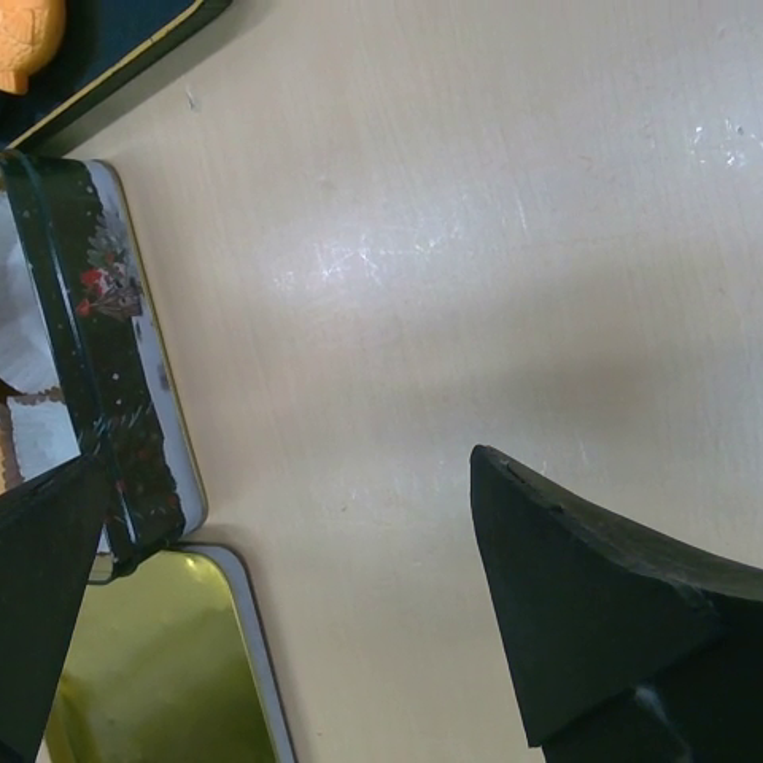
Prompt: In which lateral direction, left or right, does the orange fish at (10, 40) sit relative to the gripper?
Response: Left

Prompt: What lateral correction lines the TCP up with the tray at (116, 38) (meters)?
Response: 0.071 m left

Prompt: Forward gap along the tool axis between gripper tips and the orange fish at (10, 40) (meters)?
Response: Approximately 0.188 m

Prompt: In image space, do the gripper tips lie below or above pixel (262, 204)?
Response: Below

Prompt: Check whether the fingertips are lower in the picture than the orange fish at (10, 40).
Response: Yes

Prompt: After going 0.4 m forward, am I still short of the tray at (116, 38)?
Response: No

